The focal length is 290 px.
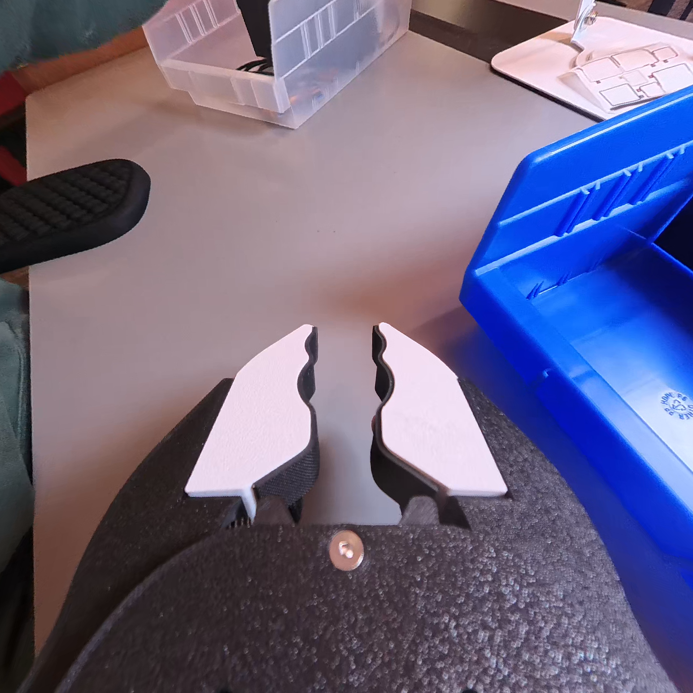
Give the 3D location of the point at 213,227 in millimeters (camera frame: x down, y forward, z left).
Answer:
(-115, 281, 128)

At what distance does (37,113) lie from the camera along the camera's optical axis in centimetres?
46.8

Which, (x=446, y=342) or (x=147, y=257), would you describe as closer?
(x=446, y=342)

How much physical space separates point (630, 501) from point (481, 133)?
32.8 cm

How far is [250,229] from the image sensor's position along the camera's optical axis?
27.2 cm

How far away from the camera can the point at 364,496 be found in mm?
159

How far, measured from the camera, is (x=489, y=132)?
0.290 metres

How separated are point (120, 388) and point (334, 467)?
6.60 inches

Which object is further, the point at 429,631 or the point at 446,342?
the point at 446,342

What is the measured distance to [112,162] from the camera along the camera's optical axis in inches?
12.73

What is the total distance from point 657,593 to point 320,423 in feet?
0.563

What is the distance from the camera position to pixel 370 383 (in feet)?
0.617

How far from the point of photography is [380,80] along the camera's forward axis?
368mm

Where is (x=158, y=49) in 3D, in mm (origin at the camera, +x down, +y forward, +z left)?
(-359, 351, 227)

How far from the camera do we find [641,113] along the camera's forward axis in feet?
0.378

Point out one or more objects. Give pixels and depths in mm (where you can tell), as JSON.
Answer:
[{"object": "blue bin", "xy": [562, 292], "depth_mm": 197}, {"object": "grey table", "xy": [262, 243], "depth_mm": 261}, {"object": "clear bin", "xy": [277, 64]}, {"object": "black armrest", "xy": [67, 210], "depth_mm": 291}]

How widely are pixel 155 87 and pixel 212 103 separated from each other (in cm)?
15.9

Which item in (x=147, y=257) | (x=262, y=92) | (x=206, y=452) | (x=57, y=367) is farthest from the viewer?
(x=262, y=92)
